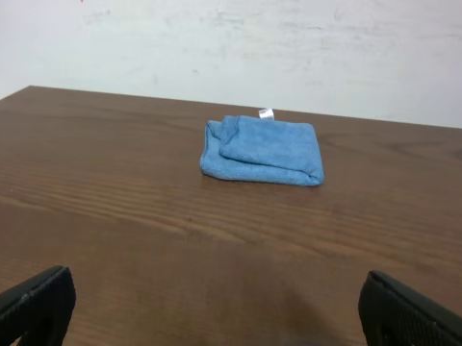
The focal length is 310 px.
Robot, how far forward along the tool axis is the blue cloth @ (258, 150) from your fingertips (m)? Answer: About 0.318 m.
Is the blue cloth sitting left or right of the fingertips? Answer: Right.
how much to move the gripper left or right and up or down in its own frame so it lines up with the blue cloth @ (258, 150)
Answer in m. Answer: Right: 0.057 m / down: 0.083 m.
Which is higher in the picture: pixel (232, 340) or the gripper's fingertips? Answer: The gripper's fingertips.
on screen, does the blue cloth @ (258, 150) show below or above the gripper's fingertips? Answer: Above.
